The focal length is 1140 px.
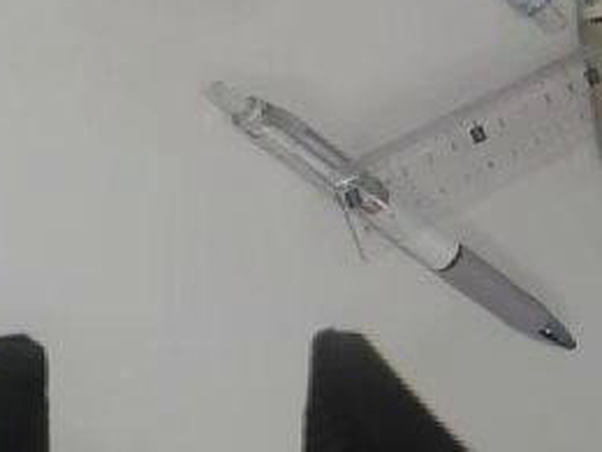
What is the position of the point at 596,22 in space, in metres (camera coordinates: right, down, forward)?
(0.100, -0.070, 0.403)

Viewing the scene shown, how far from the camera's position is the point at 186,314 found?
34.5 cm

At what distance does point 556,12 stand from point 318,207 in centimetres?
11.2

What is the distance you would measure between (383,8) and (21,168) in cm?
13.1

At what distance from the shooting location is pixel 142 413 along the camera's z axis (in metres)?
0.338

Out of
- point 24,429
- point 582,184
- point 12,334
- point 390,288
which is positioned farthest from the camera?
point 582,184

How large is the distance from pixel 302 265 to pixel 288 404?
0.043m

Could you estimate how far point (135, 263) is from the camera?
337mm

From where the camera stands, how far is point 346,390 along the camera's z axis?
0.106 m

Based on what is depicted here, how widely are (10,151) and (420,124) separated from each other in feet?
0.448

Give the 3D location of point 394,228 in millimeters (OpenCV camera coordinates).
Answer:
(29, 0, 367)

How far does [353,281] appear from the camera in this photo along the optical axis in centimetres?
36.9

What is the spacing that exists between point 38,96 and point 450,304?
152 millimetres

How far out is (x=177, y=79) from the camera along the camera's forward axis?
1.125 feet

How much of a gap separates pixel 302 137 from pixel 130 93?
0.055 meters

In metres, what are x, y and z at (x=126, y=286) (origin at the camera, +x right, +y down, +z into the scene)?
(-0.051, 0.018, 0.336)

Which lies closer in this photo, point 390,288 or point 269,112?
point 269,112

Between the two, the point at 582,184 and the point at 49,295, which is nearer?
the point at 49,295

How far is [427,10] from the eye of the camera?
0.382 meters

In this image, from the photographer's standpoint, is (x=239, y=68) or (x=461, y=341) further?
(x=461, y=341)

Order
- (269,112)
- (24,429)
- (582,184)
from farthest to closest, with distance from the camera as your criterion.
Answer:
(582,184) → (269,112) → (24,429)

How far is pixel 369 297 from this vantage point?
37.2cm

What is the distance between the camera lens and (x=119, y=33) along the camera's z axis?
1.098 ft
